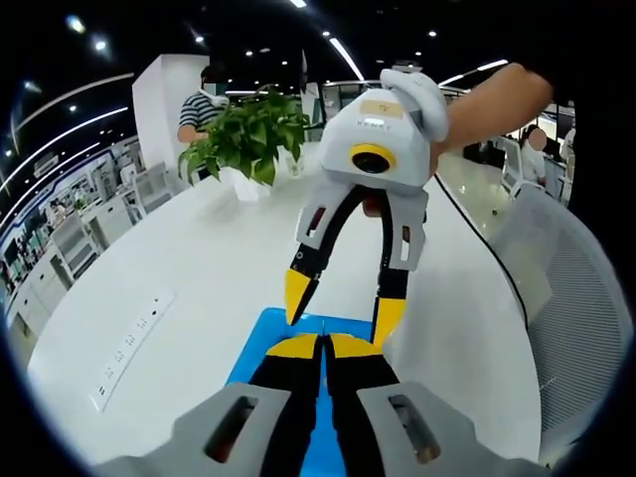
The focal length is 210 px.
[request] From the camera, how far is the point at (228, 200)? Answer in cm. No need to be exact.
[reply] 67 centimetres
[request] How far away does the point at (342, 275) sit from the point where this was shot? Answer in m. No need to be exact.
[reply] 0.32 metres
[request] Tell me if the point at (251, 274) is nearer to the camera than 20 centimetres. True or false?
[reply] false
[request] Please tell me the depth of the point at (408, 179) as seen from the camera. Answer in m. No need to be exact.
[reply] 0.13 metres
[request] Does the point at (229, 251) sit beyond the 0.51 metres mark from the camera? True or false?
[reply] false
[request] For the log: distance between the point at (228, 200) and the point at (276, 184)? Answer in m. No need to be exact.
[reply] 0.19 metres
